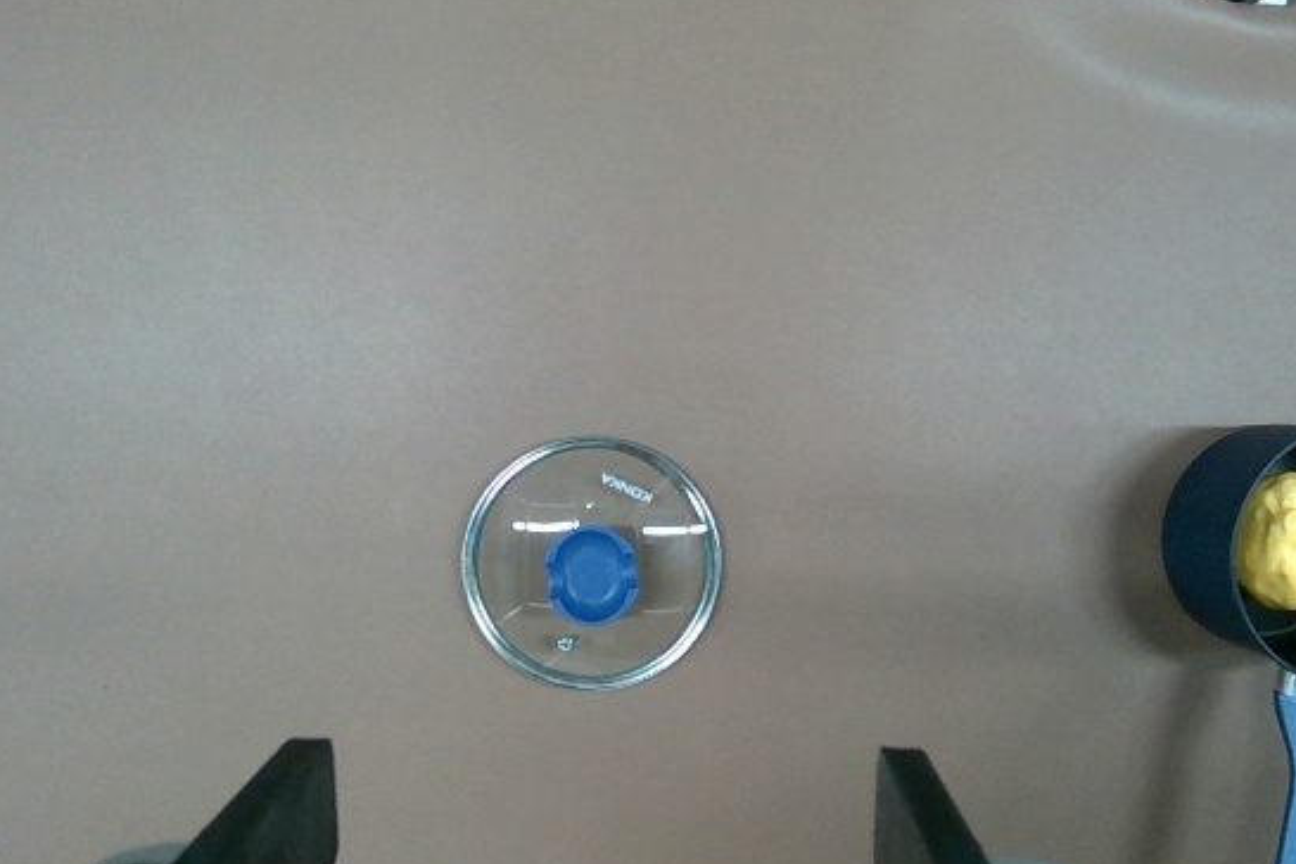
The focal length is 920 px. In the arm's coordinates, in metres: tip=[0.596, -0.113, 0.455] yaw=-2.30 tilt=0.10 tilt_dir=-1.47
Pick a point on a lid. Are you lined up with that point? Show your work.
Lid: pixel (592, 549)
Spot straight below the gripper: (604, 546)
Error right in the image ≈ -0.008 m
Error up in the image ≈ -0.002 m
Image right, in the arm's axes = (cos(yaw), sin(yaw)) = (cos(-2.30), sin(-2.30)) = (-0.666, -0.746)
Image up, in the arm's axes = (-sin(yaw), cos(yaw)) = (0.746, -0.666)
Move = error right · image right + error up · image up = -0.008 · (-0.666, -0.746) + (-0.002) · (0.746, -0.666) = (0.004, 0.007) m
Target = tip + move = (0.596, -0.113) + (0.004, 0.007) = (0.600, -0.106) m
Distance to move = √(0.004² + 0.007²) = 0.008 m
Lined up (within 0.02 m)? 0.008 < 0.02, so yes
